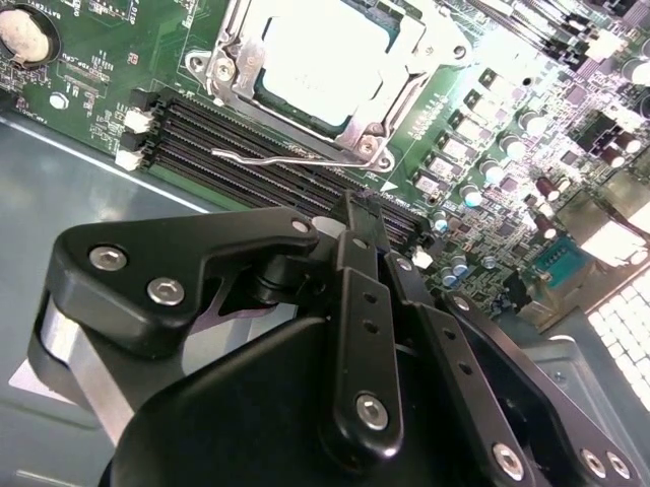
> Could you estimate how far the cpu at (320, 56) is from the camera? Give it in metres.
0.159 m
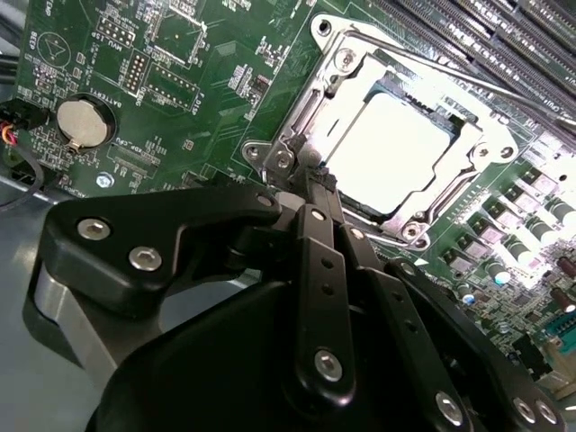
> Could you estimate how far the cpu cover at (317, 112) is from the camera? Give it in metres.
0.139 m
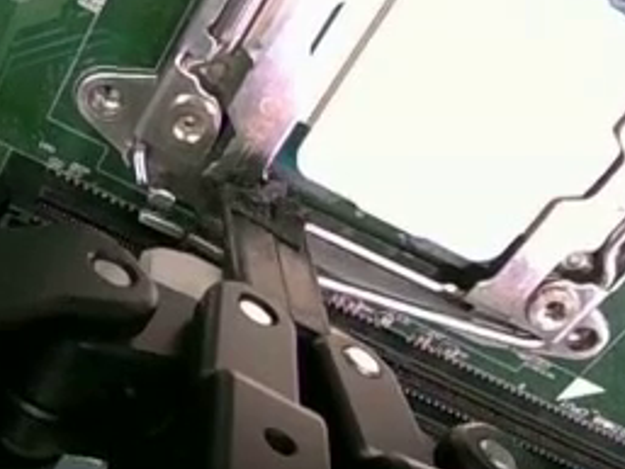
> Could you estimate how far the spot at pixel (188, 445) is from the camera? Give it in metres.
0.094 m
